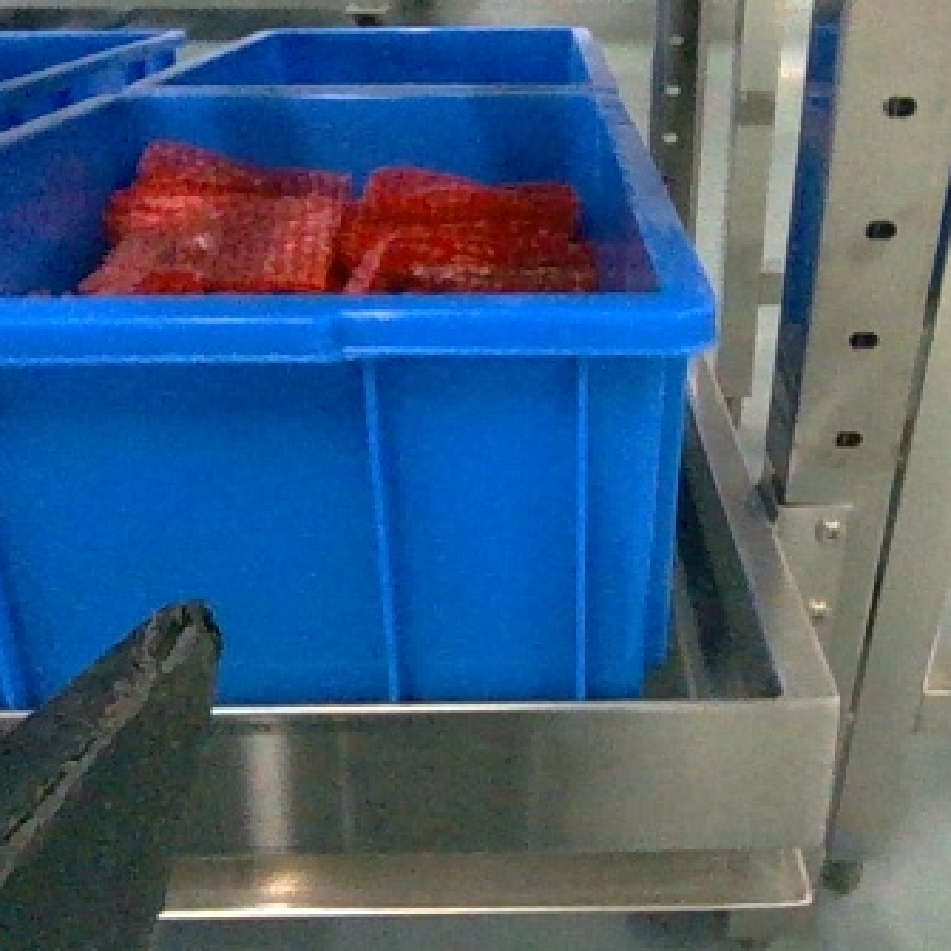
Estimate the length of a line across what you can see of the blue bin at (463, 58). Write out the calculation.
True size ≈ 34.1 cm
Edge pixels: (211, 55), (603, 61)
Size in pixels = √((603 - 211)² + (61 - 55)²) = 392 px
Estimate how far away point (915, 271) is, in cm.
46.1
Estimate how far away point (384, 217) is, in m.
0.702
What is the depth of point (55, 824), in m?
0.073
